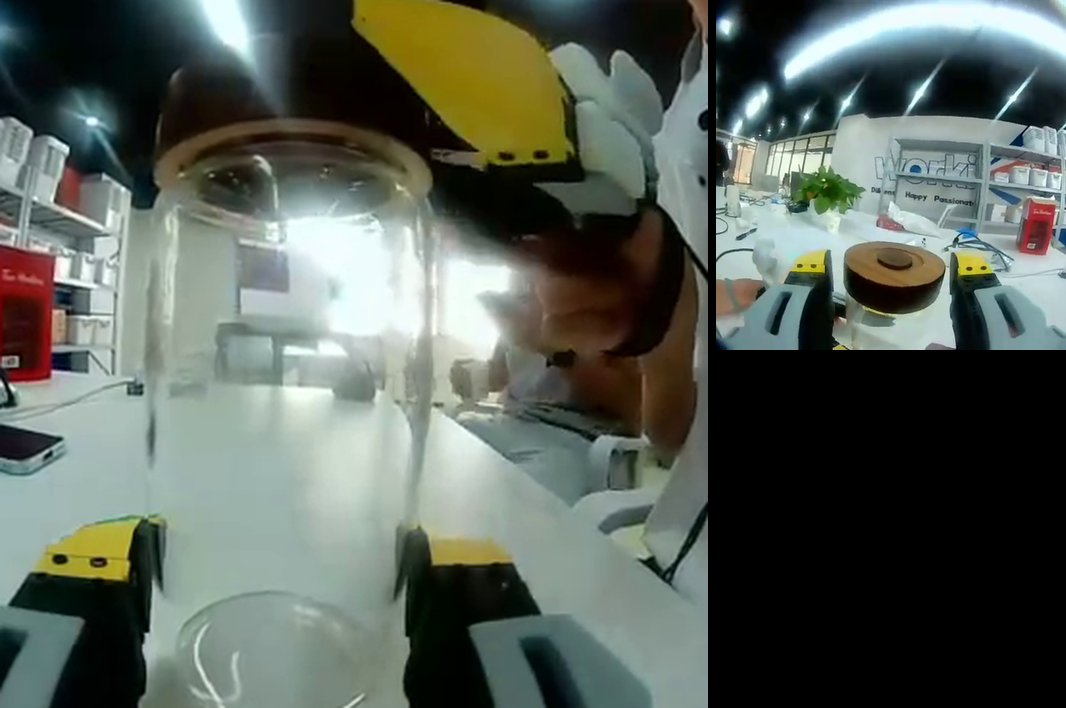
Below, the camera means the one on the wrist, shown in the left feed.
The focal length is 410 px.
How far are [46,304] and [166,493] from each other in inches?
31.75

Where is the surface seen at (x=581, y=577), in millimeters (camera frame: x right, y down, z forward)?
(120, 107, 157)

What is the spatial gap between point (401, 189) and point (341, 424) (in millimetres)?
51

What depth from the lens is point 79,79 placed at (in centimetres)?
224.8

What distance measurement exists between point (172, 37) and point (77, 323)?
234.0 cm

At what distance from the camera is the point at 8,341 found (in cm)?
55.1

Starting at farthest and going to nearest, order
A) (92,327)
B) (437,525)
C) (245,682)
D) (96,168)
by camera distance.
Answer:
(96,168) > (92,327) > (437,525) > (245,682)

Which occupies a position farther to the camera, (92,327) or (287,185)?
(92,327)

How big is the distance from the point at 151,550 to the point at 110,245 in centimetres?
412.7

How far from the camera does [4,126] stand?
1.637m

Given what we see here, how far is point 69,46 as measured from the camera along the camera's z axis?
1809mm

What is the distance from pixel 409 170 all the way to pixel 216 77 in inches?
1.86

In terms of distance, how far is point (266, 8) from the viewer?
6.171 ft

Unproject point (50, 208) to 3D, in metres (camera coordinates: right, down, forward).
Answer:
(-2.205, -1.129, 2.286)

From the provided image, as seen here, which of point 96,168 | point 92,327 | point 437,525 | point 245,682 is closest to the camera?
point 245,682

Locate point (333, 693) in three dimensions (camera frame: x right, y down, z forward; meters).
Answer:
(0.000, 0.088, 0.080)

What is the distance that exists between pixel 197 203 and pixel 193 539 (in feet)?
0.240

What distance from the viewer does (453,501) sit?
268mm

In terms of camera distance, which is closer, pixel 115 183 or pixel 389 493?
pixel 389 493

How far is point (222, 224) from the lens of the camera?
0.252 feet

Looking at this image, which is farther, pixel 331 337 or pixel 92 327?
pixel 92 327

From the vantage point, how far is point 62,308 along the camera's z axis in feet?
8.769

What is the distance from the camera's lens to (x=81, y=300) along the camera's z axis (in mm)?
2906
